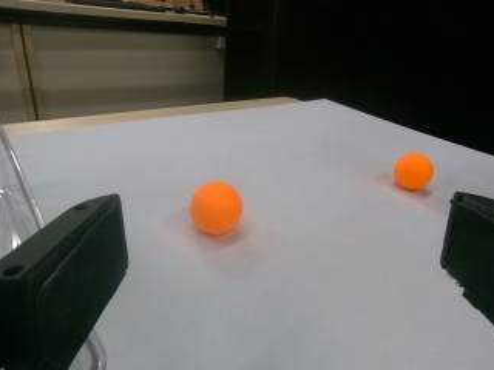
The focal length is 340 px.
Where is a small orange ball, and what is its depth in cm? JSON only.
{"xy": [412, 168], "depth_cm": 35.4}
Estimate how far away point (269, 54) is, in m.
1.325
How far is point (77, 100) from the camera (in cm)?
143.2
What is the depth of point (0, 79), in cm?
121.3
